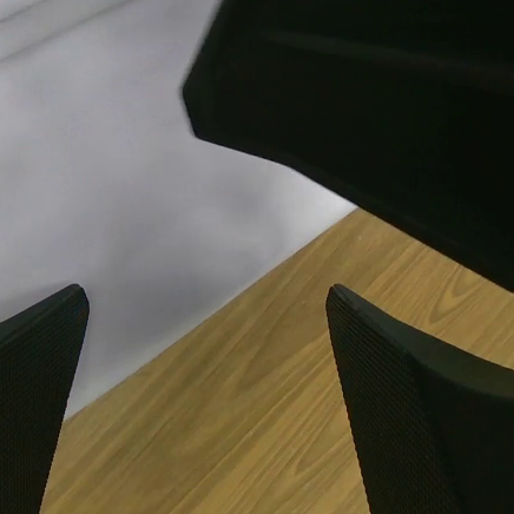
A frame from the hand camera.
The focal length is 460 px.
- Figure out whether the white cloth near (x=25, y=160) lies left or right of the hand.
(1) right (2) left
- 2
- Approach-axis distance from fingertips to the white cloth, please.
(1) 3.3 cm (2) 1.5 cm (3) 0.7 cm (4) 0.3 cm
- 1
